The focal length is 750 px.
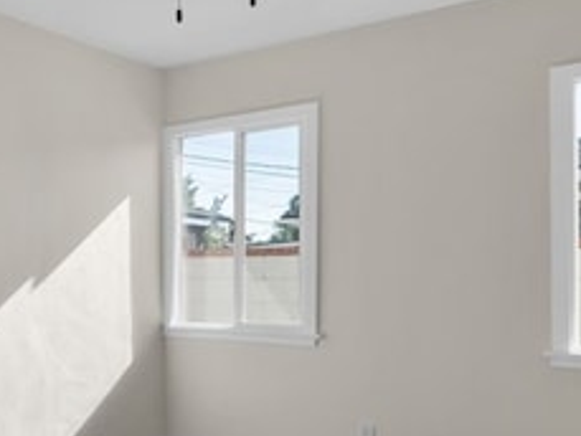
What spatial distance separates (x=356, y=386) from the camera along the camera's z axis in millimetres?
4227

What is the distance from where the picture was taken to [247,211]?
4727 millimetres

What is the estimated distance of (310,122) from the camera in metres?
4.46

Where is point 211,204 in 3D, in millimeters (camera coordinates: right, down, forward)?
(-523, -82, 4859)

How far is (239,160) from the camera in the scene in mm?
4743

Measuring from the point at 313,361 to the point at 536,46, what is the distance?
1903mm

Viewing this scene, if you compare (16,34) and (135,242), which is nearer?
(16,34)

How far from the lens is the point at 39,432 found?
3826 mm

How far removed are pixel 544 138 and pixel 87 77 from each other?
2400 mm

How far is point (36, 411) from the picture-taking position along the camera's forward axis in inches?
150

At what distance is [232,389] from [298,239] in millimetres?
993

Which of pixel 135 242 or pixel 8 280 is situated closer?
pixel 8 280

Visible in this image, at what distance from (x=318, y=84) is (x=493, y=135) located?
3.25 feet

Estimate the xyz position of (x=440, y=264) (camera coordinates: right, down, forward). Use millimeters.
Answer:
(709, 255, 4092)

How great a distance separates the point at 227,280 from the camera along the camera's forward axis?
15.6ft

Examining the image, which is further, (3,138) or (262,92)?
(262,92)

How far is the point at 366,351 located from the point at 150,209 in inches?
63.6

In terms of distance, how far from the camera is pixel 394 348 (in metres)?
4.16

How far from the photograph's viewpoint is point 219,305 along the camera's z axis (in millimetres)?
4781

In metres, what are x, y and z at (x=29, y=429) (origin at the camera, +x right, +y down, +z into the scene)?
(-1.39, 1.14, 3.76)

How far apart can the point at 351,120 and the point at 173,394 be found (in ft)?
6.60
